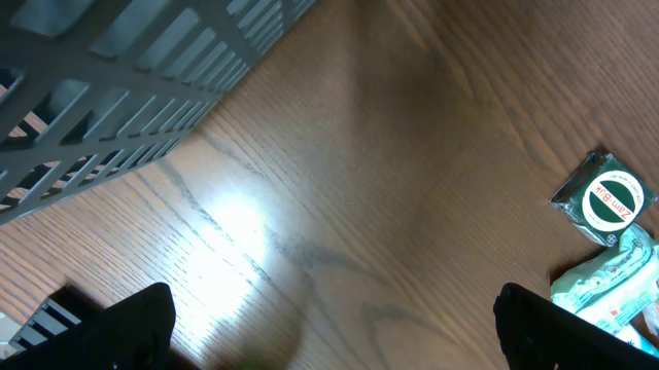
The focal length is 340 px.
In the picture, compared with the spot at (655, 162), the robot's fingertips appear lower.
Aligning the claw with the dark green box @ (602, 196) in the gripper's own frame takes 243 millimeters right and 67 millimeters down.
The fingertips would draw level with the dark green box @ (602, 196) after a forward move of 192 millimeters.
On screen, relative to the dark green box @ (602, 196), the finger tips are lower.
